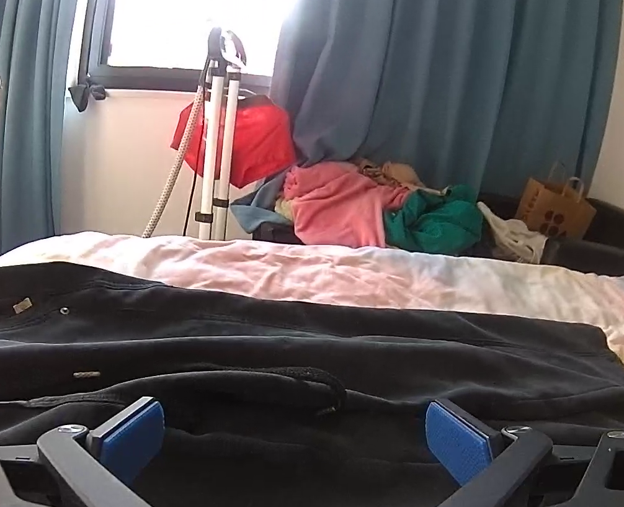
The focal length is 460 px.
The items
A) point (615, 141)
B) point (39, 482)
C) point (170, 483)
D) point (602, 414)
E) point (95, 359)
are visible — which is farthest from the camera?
point (615, 141)

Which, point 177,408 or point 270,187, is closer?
point 177,408

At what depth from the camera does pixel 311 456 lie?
0.982 feet

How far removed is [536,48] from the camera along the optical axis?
5.599 feet

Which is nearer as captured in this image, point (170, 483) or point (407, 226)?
point (170, 483)

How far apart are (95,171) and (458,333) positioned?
1.735 meters

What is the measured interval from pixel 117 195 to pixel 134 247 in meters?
1.376

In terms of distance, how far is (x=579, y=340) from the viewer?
23.45 inches

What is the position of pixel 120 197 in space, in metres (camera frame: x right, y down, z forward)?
(-0.814, -0.252, 1.845)

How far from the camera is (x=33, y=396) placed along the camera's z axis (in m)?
0.308

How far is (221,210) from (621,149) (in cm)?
175.7

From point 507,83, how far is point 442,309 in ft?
4.987

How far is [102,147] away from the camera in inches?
70.45

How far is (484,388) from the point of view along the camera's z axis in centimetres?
42.8

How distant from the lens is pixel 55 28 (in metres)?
1.547

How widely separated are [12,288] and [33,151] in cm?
156.4

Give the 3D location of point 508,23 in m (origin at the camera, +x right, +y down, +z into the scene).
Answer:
(0.817, -0.975, 1.630)

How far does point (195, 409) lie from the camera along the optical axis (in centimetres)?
31.3

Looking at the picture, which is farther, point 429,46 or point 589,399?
point 429,46

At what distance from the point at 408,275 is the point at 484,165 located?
1313mm

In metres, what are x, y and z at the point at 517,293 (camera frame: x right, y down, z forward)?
(0.347, 0.063, 0.724)

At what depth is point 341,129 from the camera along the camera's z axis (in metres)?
1.745

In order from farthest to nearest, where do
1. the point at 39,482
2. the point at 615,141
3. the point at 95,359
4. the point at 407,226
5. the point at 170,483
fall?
the point at 615,141 > the point at 407,226 > the point at 95,359 > the point at 170,483 > the point at 39,482
